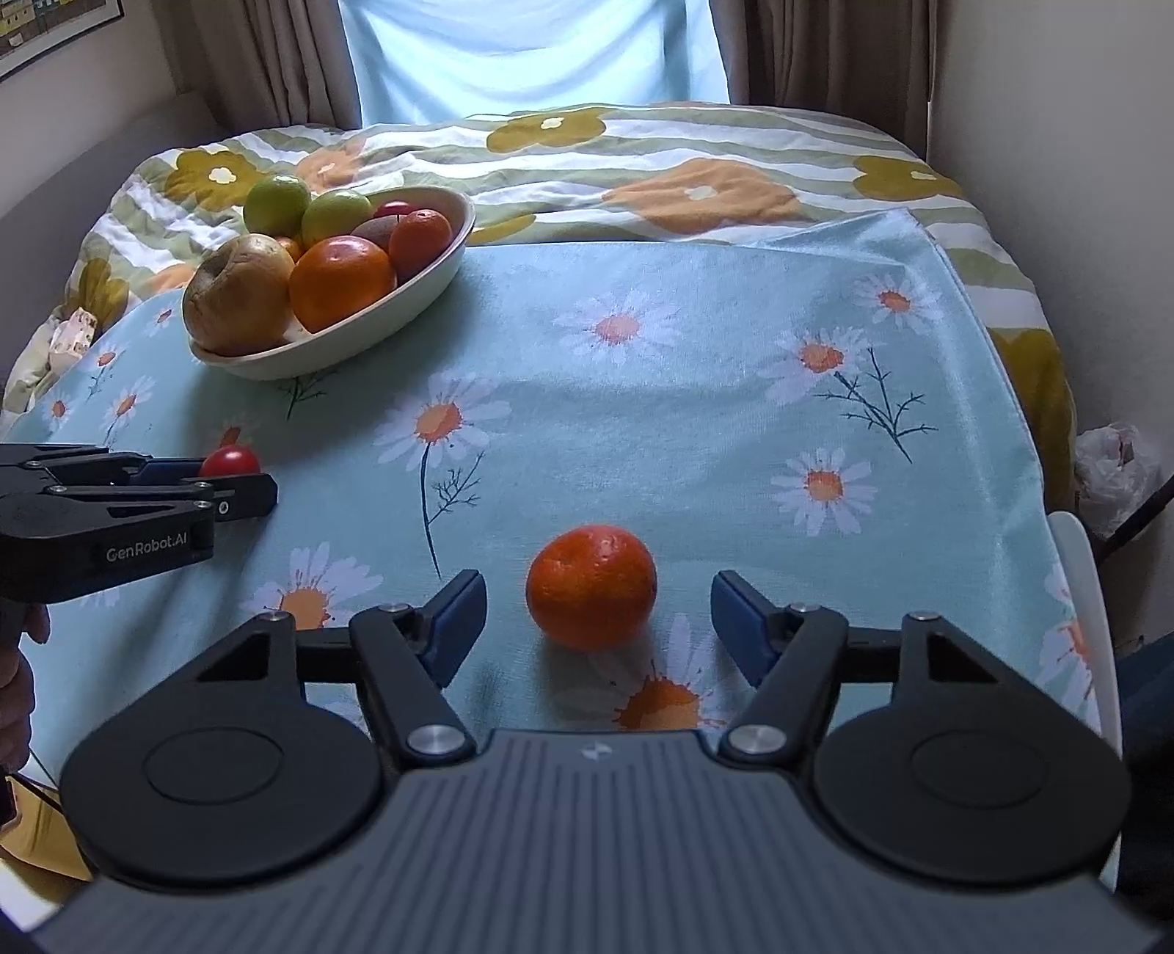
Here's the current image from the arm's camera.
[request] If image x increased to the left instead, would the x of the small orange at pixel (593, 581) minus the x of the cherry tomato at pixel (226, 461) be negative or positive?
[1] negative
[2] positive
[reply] 1
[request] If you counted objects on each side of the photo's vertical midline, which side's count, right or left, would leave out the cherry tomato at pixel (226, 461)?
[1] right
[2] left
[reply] 1
